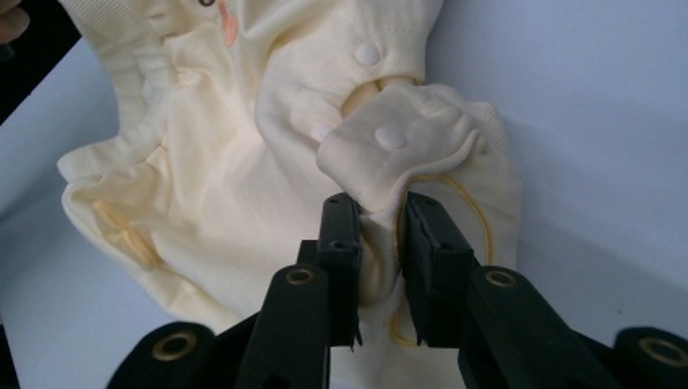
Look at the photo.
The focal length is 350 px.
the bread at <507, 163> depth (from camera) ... Bread not visible.
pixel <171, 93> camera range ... 23.2 cm.
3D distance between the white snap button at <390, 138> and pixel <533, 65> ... 13.0 cm.
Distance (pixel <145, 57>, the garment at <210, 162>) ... 8.1 cm.
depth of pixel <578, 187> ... 15.3 cm.
